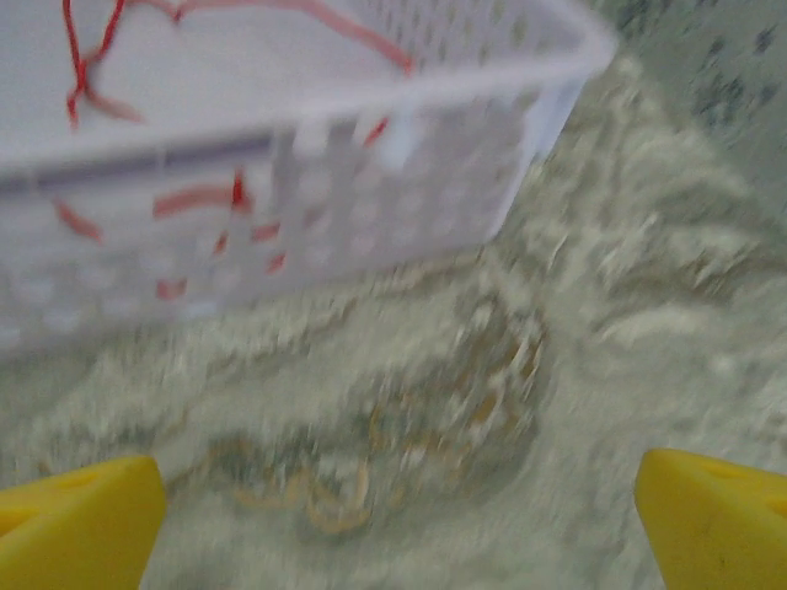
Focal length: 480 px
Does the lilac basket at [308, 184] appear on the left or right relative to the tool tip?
Left.
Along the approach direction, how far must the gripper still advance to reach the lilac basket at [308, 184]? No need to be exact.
2 in.
